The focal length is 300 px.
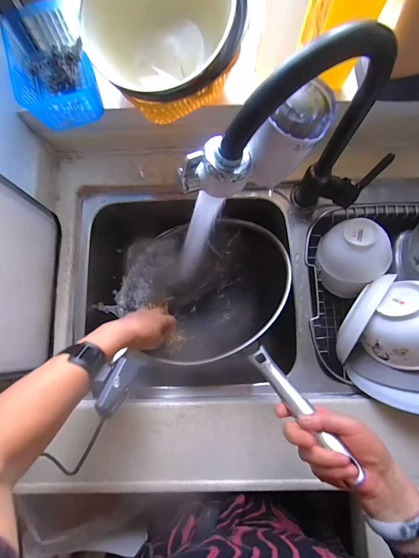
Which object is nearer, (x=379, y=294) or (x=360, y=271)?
(x=379, y=294)

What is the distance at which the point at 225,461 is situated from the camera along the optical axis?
493 mm

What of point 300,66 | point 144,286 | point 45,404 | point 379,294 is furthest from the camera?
point 144,286

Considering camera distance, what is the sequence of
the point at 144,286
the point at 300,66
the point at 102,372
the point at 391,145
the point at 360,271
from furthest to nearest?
1. the point at 391,145
2. the point at 144,286
3. the point at 360,271
4. the point at 102,372
5. the point at 300,66

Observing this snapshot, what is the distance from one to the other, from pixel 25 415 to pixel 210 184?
290 millimetres

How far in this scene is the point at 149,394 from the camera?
0.517 metres

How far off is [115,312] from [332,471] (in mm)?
429

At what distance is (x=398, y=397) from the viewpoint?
0.457m

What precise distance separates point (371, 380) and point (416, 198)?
1.204 ft

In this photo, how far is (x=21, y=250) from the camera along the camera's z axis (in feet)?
1.461

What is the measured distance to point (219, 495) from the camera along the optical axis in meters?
0.456

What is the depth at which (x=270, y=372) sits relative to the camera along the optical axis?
415mm

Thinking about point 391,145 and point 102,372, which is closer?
point 102,372

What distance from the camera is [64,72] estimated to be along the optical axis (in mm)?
477

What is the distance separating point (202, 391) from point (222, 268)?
245 mm

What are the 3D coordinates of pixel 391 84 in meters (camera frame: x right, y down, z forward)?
(0.300, -0.320, 0.504)

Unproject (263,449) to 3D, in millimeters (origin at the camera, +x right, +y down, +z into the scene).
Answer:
(86, 272, 478)

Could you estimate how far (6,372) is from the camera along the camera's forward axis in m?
0.416

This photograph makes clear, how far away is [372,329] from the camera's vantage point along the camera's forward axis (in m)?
0.467

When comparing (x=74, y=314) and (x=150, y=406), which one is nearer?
(x=150, y=406)

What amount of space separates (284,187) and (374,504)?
495 mm

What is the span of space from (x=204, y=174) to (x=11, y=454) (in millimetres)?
313

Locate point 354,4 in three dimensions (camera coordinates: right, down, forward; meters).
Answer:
(0.173, -0.327, 0.365)
